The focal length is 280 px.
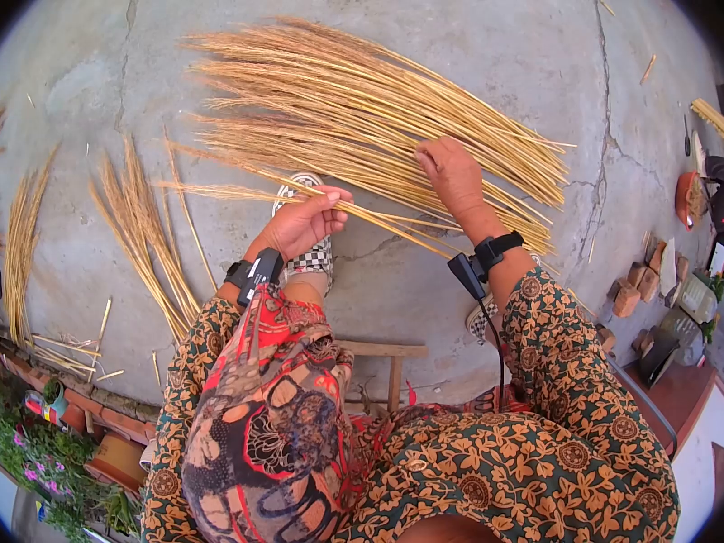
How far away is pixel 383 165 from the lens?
0.43 m

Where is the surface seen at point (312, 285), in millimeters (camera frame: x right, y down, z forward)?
(-71, 19, 395)

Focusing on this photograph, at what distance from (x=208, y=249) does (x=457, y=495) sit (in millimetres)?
524

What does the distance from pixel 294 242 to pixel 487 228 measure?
25.8 cm

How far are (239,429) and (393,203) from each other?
1.380 ft

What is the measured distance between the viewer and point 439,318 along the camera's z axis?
608 mm

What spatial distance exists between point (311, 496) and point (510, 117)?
0.60m

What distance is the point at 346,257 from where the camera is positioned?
51.5cm

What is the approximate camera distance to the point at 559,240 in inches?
22.20

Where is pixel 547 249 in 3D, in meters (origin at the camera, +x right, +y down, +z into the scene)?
(0.443, -0.056, 0.558)

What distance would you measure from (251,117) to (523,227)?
557 millimetres

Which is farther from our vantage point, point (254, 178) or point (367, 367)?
point (367, 367)

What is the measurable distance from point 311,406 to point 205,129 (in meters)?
0.44

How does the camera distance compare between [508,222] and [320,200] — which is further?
[508,222]

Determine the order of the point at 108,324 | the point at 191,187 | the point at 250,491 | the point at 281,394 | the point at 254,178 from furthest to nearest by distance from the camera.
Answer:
the point at 108,324, the point at 254,178, the point at 191,187, the point at 281,394, the point at 250,491

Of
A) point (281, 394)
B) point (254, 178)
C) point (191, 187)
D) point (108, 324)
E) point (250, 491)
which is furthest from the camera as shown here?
point (108, 324)

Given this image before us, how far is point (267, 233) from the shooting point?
353 mm

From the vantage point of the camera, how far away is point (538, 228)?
52.7 cm

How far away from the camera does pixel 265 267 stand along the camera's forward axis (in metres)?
0.30

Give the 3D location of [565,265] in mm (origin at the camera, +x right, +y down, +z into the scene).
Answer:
(550, -22, 607)

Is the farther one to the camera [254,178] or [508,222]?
[508,222]

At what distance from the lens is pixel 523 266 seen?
30.1cm

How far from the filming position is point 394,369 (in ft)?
1.96
